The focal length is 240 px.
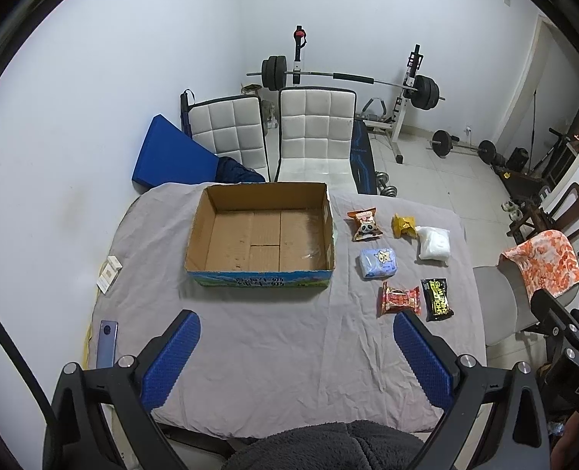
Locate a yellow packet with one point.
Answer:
(403, 224)

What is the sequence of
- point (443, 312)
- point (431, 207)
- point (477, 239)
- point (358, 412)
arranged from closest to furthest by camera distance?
point (358, 412), point (443, 312), point (431, 207), point (477, 239)

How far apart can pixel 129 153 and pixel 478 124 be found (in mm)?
3090

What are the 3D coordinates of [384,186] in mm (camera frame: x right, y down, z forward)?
(698, -362, 1595)

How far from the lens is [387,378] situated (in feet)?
1.30

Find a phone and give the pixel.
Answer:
(106, 344)

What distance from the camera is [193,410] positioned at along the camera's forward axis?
36.0cm

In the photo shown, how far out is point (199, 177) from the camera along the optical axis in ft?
3.09

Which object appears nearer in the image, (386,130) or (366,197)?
(366,197)

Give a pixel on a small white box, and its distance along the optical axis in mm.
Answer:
[109,274], 510 mm

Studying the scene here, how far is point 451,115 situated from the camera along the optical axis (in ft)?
6.00

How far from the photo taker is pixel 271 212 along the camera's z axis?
0.65m

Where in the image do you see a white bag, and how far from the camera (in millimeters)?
[432, 243], 533 millimeters

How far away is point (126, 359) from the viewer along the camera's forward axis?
6.6 cm

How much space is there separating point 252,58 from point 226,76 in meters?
0.52

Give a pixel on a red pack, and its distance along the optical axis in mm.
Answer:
(400, 297), 477 mm

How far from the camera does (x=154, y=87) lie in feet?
2.13

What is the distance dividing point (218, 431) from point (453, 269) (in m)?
0.71

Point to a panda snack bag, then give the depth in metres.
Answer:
(366, 224), 0.590 metres

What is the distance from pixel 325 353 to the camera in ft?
1.44

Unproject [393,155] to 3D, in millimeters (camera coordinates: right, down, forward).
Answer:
(946, -739, 1913)

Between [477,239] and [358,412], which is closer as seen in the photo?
[358,412]

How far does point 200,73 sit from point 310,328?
1.27 metres
